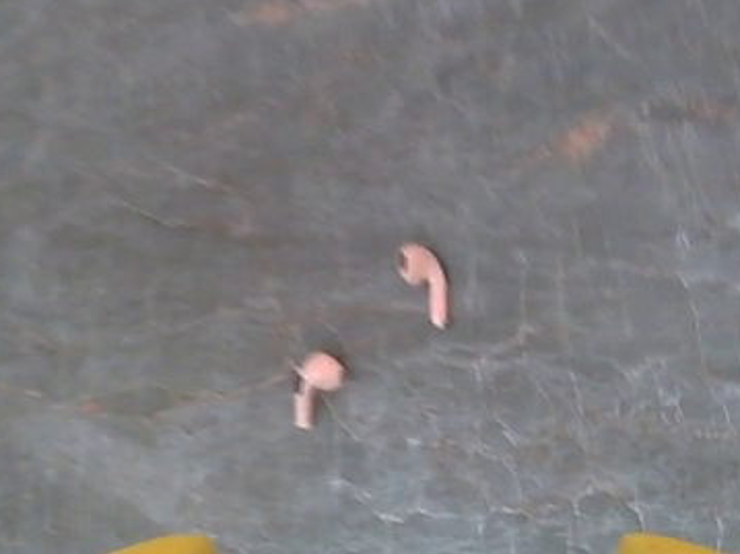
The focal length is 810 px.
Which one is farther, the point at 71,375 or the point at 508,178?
the point at 71,375

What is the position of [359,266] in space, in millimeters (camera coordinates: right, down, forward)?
(-4, -4, 332)

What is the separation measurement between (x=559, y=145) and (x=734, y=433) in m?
0.117

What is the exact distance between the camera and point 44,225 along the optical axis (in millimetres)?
439

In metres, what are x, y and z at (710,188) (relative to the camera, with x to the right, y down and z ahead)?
(0.114, -0.030, 0.264)

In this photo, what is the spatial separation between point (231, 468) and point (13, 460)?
0.483 feet

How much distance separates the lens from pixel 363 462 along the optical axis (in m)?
0.321

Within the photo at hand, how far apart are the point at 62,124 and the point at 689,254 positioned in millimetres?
333

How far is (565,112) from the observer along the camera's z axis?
293 millimetres

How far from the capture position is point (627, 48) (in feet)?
0.931

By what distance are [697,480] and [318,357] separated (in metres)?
0.149

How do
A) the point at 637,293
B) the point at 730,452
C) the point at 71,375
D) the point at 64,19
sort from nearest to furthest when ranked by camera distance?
1. the point at 730,452
2. the point at 637,293
3. the point at 71,375
4. the point at 64,19

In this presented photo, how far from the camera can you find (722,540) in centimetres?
25.0

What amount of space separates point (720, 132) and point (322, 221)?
0.530 feet

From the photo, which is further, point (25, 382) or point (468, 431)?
point (25, 382)

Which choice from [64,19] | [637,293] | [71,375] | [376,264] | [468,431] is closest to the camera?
[637,293]

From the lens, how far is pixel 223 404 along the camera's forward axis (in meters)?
0.361

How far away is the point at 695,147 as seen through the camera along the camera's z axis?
0.267m

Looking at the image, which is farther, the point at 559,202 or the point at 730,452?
the point at 559,202

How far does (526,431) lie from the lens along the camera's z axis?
0.944ft

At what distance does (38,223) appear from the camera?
44.3 cm

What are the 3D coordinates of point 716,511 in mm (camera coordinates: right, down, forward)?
(111, 75, 252)

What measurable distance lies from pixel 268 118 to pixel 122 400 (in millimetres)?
153
